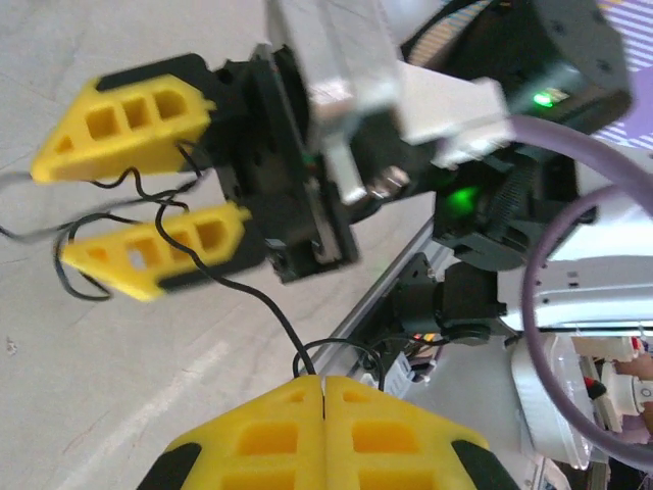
The image puts point (x=616, y=19) at a depth of 509 mm.
In the real scene, point (x=35, y=60) and point (x=120, y=302) are separated by 173 mm, point to point.
The estimated depth of point (x=35, y=60) from the camera is 268 mm.
The range from the camera to point (x=31, y=252) is 249 mm.
Point (x=279, y=419) and point (x=295, y=140) sit about 99 mm from each other.
Depth-wise, of point (x=237, y=37) and point (x=120, y=302), the nearer is point (x=120, y=302).
Of point (x=279, y=419) and point (x=295, y=140), the more remote from the camera is point (x=295, y=140).
